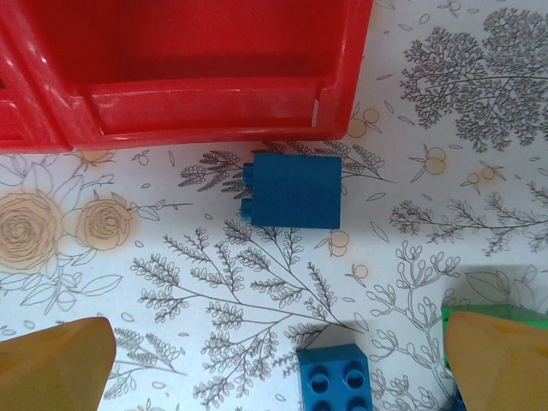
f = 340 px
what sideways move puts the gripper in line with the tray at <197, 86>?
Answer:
left 0.032 metres
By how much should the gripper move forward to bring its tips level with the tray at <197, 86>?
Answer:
0.070 metres
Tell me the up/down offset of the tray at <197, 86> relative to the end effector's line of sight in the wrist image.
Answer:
up 0.058 metres
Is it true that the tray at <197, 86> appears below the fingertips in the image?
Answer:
no
